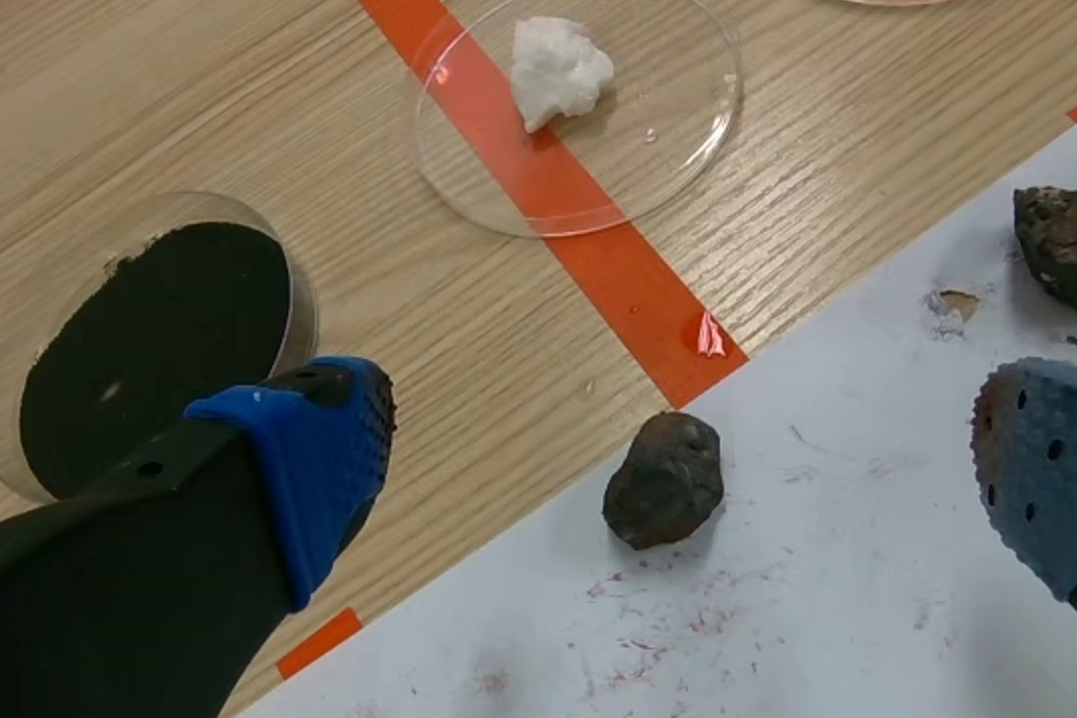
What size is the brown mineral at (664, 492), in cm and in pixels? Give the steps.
Actual span ≈ 2.8 cm
Edges: (633, 546), (704, 423)
Apparent span = √((704 - 633)² + (546 - 423)²) = 142 px
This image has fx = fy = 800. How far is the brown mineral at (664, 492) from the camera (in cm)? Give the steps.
Distance = focal length · actual span / apparent span = 800 · 2.8 / 142 = 15.8 cm
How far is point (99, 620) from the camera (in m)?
0.07
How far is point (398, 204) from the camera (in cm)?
21.3
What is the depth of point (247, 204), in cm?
22.2
